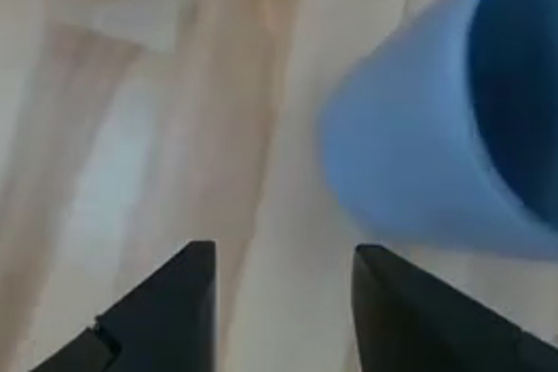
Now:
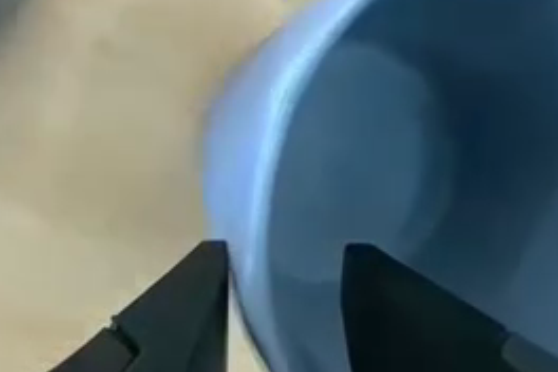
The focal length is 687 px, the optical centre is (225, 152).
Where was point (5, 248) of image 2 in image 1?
out of view
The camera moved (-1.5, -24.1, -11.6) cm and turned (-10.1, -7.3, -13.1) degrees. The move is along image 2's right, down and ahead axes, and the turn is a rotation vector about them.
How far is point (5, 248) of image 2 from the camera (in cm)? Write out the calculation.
Same point in image 1: out of view, so can't triangulate
Depth ≈ 17.1 cm
